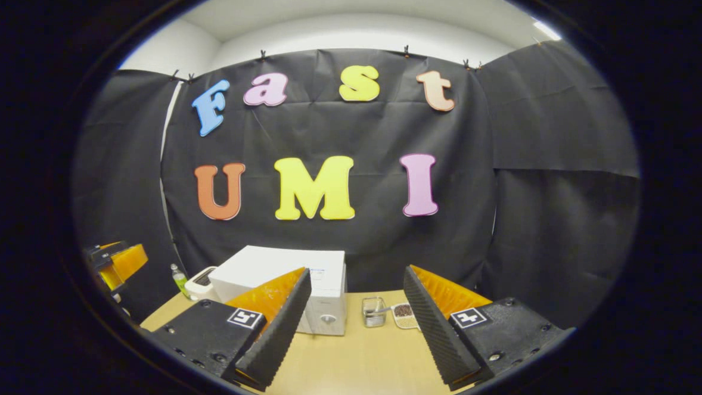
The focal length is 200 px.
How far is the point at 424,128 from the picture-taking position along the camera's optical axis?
0.802 meters

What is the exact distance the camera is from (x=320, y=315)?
0.434m

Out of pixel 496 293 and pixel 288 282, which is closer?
pixel 288 282

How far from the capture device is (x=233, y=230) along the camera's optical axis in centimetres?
82.0

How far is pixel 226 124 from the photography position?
0.751m

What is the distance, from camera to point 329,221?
841 millimetres

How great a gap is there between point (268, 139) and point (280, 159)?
4.92 inches

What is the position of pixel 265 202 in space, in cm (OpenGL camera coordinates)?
(-39.3, -2.8, -81.5)

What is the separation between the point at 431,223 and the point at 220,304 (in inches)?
35.69

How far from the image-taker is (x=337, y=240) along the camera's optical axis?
0.851 meters

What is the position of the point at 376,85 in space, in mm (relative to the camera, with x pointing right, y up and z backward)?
(124, 614, -770)

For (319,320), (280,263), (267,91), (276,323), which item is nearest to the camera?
(276,323)

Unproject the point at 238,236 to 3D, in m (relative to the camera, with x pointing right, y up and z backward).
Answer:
(-0.569, -0.226, -0.823)

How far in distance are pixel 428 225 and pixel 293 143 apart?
0.756 meters

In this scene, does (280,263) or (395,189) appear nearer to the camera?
(280,263)

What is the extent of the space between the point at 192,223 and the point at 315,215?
30.20 inches

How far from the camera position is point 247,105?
74.0 centimetres

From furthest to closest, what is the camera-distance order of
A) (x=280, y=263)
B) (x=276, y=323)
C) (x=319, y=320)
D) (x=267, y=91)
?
1. (x=267, y=91)
2. (x=280, y=263)
3. (x=319, y=320)
4. (x=276, y=323)

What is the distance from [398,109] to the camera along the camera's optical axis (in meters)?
0.780

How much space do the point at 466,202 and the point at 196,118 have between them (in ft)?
5.119

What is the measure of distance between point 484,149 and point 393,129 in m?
0.504

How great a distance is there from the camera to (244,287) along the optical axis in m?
0.436

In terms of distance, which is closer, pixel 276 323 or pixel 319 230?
pixel 276 323
